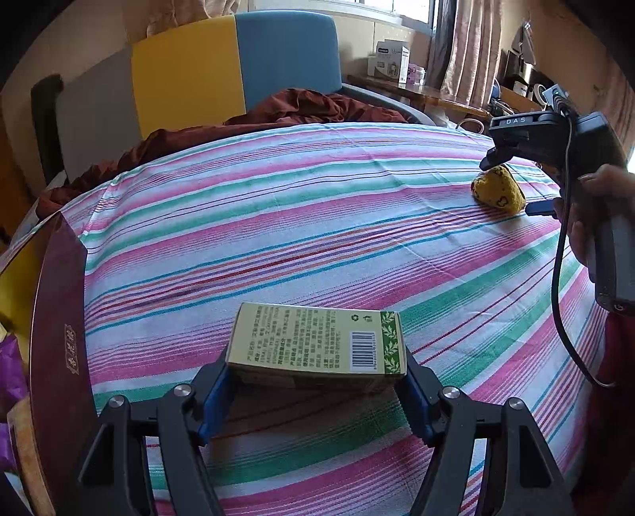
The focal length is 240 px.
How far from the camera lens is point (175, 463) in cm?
4.1

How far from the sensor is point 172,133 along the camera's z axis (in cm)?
28.6

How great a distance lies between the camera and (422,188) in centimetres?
22.9

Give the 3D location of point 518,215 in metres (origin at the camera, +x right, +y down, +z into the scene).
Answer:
(0.254, -0.077, 0.219)

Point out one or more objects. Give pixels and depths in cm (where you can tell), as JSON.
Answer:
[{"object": "tin", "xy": [55, 318]}, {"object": "green carton", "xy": [317, 343], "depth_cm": 9.1}]

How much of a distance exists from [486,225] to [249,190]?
0.236 m

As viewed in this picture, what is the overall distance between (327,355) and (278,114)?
0.493m

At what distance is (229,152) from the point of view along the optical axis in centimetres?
27.1

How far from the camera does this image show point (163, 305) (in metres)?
0.132

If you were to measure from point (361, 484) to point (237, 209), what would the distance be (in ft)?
0.682

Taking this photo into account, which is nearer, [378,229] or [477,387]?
[477,387]

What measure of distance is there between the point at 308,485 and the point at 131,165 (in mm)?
449

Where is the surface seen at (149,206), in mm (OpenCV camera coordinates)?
(-171, -73, 201)

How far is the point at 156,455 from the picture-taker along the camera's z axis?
76mm

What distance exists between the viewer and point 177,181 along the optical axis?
0.753 ft

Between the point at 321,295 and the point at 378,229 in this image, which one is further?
the point at 378,229

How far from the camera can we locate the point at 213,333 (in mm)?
124

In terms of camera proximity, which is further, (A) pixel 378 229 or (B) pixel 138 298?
(A) pixel 378 229
